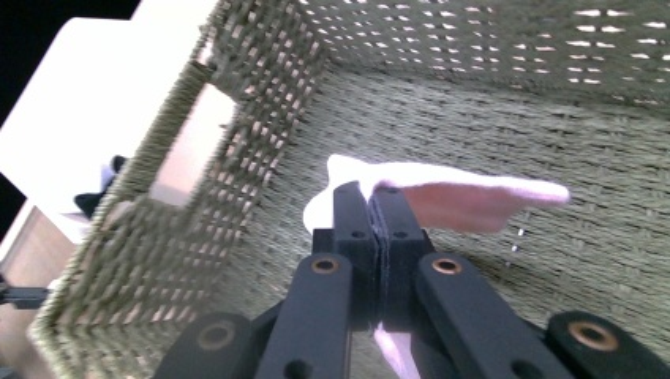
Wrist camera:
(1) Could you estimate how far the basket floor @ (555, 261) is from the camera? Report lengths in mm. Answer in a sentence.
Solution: Measured from the camera, the basket floor @ (555, 261) is 181 millimetres away.
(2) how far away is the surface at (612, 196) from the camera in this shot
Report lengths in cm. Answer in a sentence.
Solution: The surface at (612, 196) has a depth from the camera of 18 centimetres.
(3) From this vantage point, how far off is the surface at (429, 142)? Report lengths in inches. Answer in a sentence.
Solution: The depth of the surface at (429, 142) is 9 inches.
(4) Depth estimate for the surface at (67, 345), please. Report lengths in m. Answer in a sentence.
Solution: From where the picture was taken, the surface at (67, 345) is about 0.17 metres away.
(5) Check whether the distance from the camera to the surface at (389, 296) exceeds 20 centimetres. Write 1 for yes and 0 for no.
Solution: 0
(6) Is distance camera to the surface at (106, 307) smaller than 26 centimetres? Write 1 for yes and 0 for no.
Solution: 1
